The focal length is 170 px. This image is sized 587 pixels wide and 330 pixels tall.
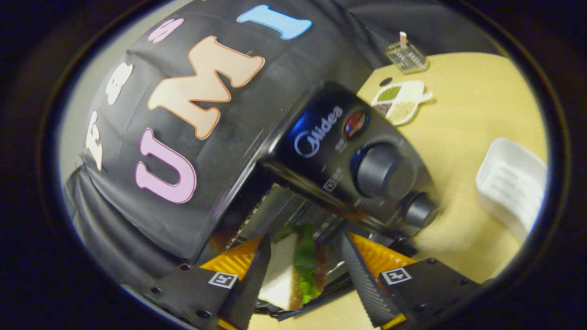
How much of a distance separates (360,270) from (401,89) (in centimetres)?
44.6

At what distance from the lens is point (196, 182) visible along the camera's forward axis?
0.561m

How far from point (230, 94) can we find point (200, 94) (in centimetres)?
10.8

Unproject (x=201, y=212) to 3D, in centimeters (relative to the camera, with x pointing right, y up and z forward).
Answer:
(-38.8, -22.2, 59.7)

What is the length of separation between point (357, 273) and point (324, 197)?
6.5cm

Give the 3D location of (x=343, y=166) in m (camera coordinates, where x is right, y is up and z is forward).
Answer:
(0.027, -0.001, 0.087)

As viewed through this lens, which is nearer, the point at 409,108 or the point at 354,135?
the point at 354,135

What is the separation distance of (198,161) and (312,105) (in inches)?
23.08

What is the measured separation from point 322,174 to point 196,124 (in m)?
0.559

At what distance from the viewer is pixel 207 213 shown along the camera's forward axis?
60.4 cm

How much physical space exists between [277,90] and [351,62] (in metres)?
0.329

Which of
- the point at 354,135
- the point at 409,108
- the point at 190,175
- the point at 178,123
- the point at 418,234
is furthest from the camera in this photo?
the point at 190,175

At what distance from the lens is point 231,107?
0.503 metres

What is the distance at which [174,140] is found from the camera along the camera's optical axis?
1.595ft

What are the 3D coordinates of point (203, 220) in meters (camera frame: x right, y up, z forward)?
(-0.391, -0.264, 0.604)

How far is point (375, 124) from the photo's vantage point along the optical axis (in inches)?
3.26

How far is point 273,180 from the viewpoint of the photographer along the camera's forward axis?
8.4cm

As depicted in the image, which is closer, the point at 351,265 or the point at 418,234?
the point at 351,265

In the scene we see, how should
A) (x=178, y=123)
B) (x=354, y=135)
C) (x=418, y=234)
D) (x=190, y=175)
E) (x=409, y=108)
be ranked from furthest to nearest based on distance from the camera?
1. (x=190, y=175)
2. (x=178, y=123)
3. (x=409, y=108)
4. (x=418, y=234)
5. (x=354, y=135)

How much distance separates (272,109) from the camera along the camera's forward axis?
534mm

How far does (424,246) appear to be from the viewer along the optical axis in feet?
0.407

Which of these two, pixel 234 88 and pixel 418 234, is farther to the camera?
pixel 234 88

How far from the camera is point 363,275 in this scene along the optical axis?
0.070m
